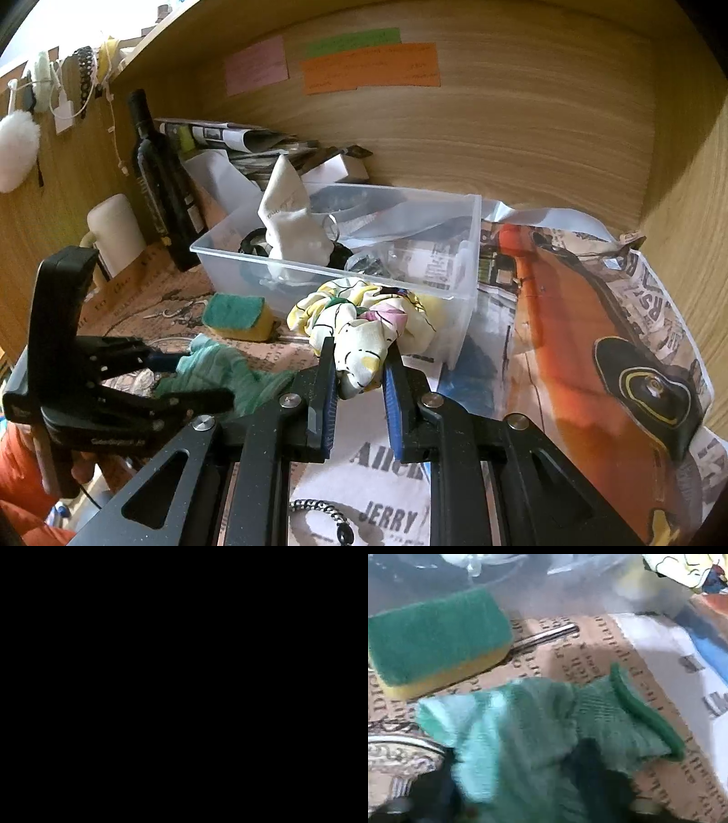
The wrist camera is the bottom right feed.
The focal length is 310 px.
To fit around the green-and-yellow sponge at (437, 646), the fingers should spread 1.5 in.
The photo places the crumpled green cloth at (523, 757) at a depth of 4.0 in.
